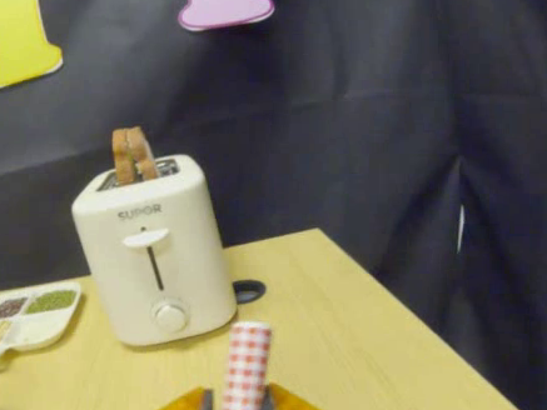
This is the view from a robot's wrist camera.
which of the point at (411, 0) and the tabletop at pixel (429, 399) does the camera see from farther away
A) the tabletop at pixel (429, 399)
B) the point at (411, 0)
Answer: B)
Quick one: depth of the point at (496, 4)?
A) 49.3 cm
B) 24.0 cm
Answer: A)
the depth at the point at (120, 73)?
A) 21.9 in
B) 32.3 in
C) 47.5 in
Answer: A)
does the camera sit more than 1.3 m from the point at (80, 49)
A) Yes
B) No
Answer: B)
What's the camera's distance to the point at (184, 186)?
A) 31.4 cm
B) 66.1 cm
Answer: A)
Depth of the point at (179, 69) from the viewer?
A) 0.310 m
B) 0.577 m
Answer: B)
